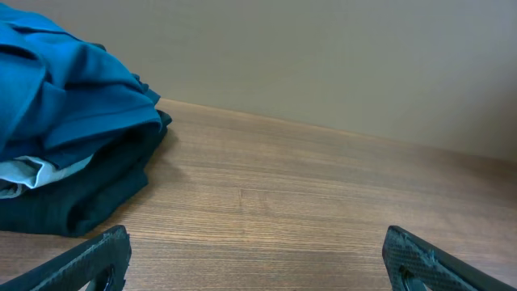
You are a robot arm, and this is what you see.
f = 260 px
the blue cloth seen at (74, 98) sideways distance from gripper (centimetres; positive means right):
-17.5
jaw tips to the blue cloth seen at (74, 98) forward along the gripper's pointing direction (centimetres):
17.1
